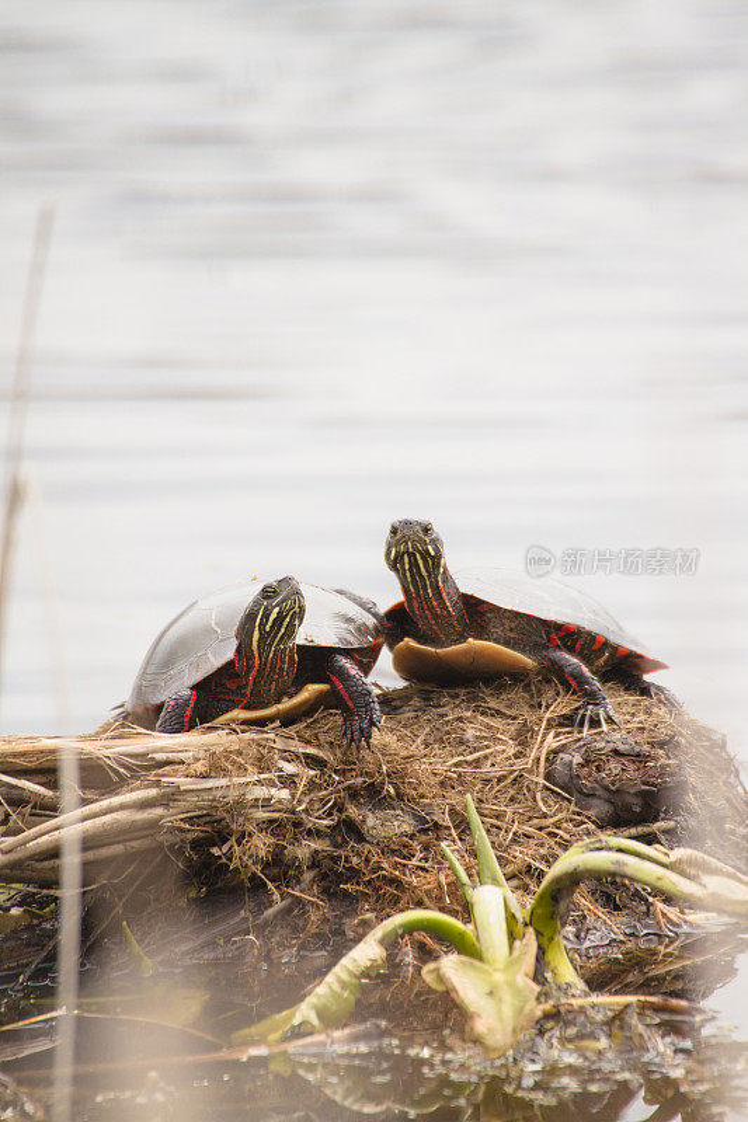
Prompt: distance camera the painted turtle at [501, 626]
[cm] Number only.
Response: 57.6

